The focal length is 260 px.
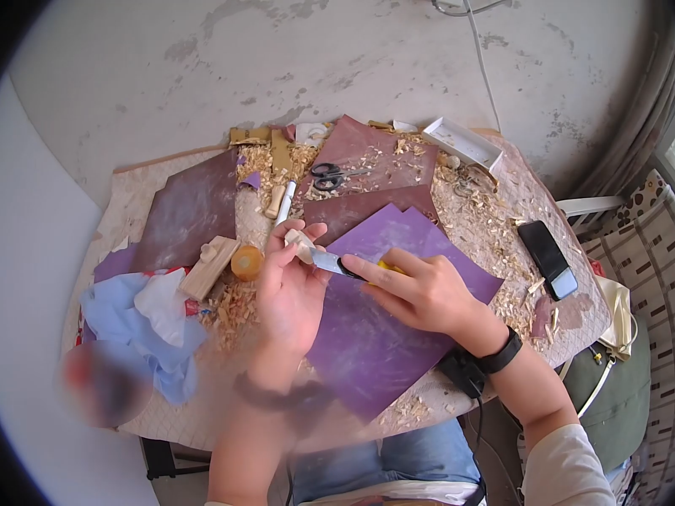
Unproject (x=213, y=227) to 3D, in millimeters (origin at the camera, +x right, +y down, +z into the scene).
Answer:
(-220, -44, 421)

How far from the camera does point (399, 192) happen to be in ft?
1.398

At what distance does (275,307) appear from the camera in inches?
9.02

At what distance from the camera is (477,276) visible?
33.0 centimetres

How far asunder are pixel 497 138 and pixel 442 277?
0.494 m

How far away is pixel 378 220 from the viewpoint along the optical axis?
1.349 ft

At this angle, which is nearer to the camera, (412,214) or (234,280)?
(234,280)

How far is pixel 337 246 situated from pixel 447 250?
172 millimetres

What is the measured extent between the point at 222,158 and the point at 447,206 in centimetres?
47.3

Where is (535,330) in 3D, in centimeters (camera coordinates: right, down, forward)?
(30.2, 12.1, 30.0)

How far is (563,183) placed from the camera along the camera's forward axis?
82.4 centimetres

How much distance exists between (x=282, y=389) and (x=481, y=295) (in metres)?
0.280

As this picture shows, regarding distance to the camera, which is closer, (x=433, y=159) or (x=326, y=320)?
(x=326, y=320)

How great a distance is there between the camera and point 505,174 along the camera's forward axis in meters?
0.471

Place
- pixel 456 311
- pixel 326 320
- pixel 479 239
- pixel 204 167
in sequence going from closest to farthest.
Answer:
pixel 456 311 < pixel 326 320 < pixel 479 239 < pixel 204 167

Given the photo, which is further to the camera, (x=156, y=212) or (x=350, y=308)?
(x=156, y=212)

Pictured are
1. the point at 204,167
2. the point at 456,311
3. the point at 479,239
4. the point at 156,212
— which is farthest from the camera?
the point at 204,167

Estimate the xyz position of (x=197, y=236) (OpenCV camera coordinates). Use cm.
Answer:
(-25.2, -2.8, 41.5)

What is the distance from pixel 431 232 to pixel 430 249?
0.031 metres

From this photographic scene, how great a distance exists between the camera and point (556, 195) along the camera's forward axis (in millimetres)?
906

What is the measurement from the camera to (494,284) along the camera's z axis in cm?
32.2

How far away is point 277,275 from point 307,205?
21.0cm

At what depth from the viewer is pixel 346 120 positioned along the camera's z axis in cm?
52.7
